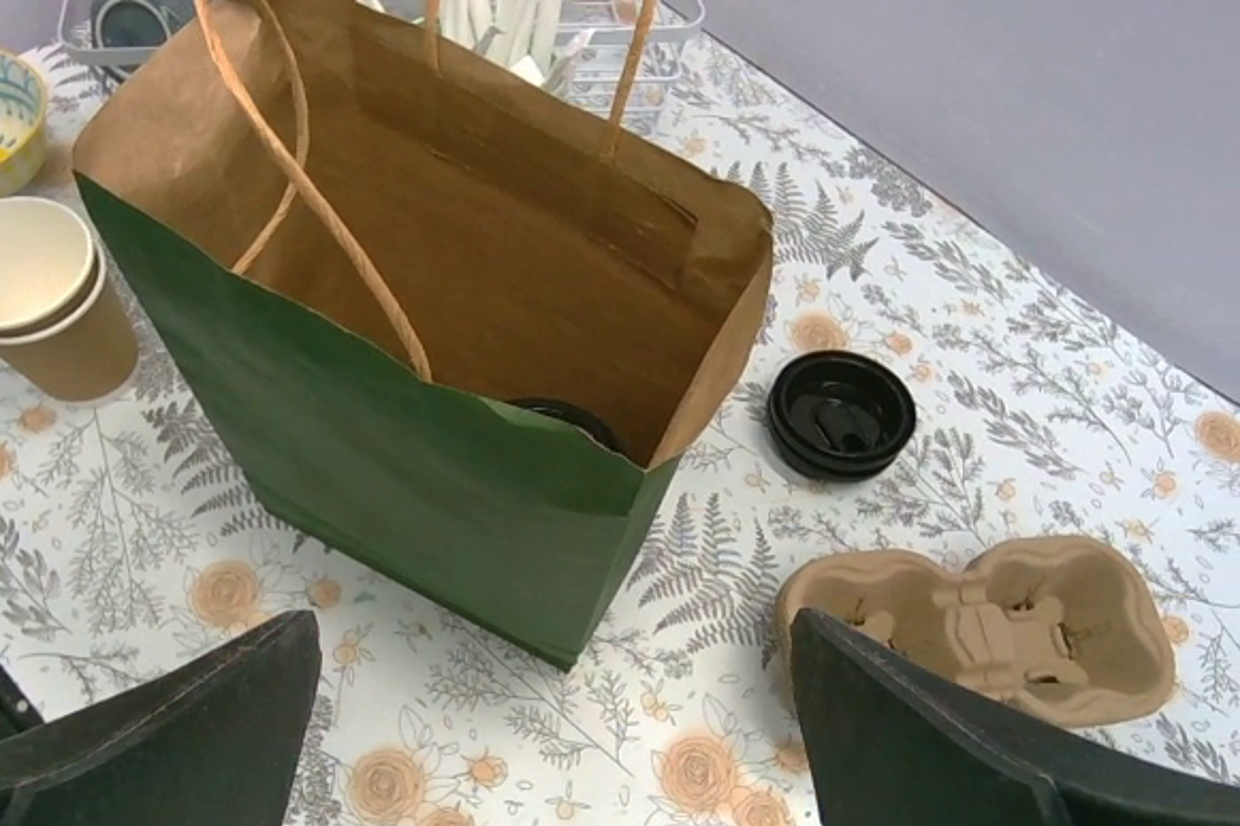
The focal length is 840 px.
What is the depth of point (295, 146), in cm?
35.2
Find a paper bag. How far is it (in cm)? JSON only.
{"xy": [481, 246], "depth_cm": 36.8}
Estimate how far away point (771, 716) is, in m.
0.482
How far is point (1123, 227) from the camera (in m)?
0.589
